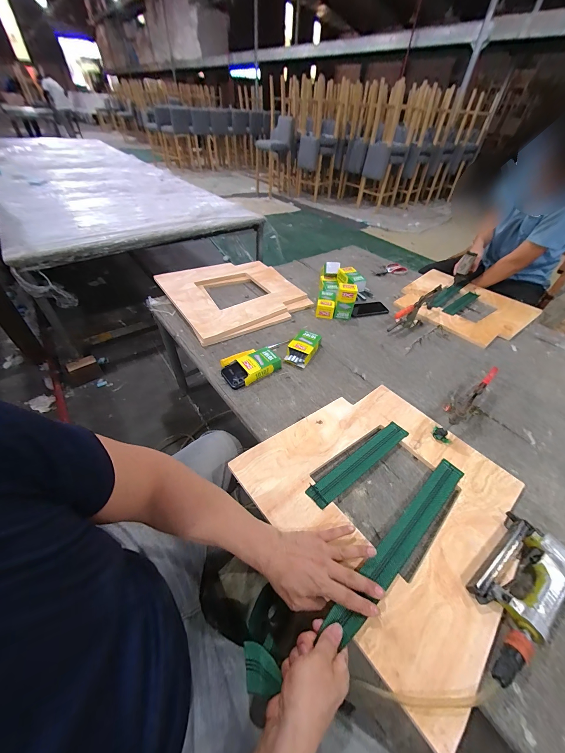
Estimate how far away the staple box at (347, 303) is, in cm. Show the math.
Opposite edges: (348, 283), (343, 320)
Actual size ≈ 13.8 cm
Size in the image = sqrt((348 - 343)^2 + (320 - 283)^2) = 37 px
Focal length ≈ 270 px
Depth = focal length * actual size / size in the image = 270 * 13.8 / 37 = 100.7 cm
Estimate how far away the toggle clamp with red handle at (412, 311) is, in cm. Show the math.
Opposite edges: (387, 331), (441, 285)
Actual size ≈ 26.6 cm
Size in the image = sqrt((441 - 387)^2 + (331 - 285)^2) = 71 px
Depth = focal length * actual size / size in the image = 270 * 26.6 / 71 = 101.2 cm
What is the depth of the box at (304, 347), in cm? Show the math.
Opposite edges: (311, 332), (294, 366)
Actual size ≈ 12.2 cm
Size in the image = sqrt((311 - 294)^2 + (366 - 332)^2) = 38 px
Depth = focal length * actual size / size in the image = 270 * 12.2 / 38 = 86.7 cm
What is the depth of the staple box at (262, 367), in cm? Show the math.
Opposite edges: (244, 378), (281, 360)
Actual size ≈ 12.5 cm
Size in the image = sqrt((281 - 244)^2 + (378 - 360)^2) = 41 px
Depth = focal length * actual size / size in the image = 270 * 12.5 / 41 = 82.3 cm
